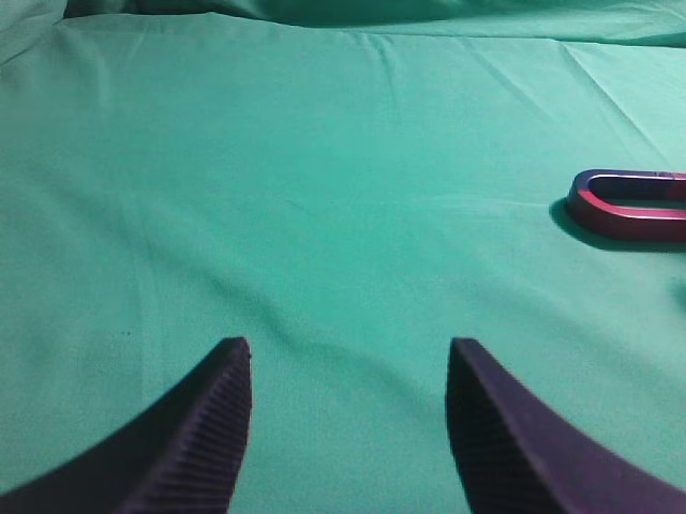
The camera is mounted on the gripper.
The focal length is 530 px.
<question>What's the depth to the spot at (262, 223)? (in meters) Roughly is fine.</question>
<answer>0.31</answer>
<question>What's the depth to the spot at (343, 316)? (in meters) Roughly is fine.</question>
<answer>0.26</answer>
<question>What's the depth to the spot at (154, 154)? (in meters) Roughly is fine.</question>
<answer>0.36</answer>
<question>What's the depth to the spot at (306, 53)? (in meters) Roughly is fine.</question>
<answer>0.52</answer>
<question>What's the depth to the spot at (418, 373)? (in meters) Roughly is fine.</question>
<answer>0.24</answer>
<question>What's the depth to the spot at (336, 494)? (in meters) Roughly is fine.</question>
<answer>0.20</answer>
